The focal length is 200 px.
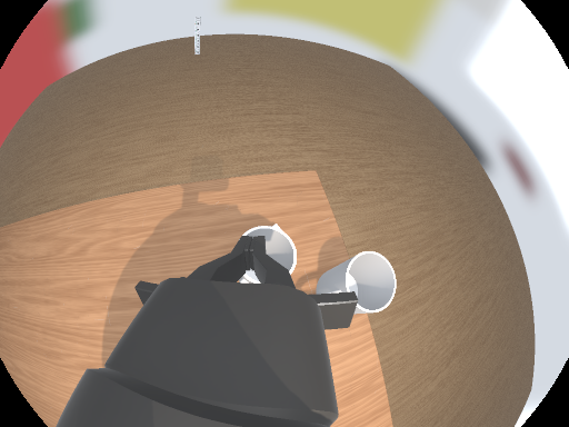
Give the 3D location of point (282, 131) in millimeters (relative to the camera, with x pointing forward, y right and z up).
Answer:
(1365, -12, 596)

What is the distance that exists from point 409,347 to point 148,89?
300.0 cm

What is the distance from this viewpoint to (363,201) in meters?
1.207

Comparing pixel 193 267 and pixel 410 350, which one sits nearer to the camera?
pixel 193 267

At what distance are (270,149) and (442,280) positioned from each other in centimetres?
154.3

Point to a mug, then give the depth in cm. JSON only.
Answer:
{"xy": [362, 280], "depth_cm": 28.9}

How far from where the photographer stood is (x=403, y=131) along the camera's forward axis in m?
1.867

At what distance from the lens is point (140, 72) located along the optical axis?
1.580m

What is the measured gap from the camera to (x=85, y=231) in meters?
0.241

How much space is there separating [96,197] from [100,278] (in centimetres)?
108.2

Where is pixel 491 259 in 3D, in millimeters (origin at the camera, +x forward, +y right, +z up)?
(1307, 2335, -520)

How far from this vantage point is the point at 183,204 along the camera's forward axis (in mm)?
316

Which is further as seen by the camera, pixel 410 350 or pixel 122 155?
pixel 122 155

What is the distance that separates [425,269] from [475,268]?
0.843 meters

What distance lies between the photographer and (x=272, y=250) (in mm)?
271

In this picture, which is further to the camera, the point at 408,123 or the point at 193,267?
the point at 408,123

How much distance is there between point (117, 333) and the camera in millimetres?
189

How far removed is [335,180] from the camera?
123.7 centimetres
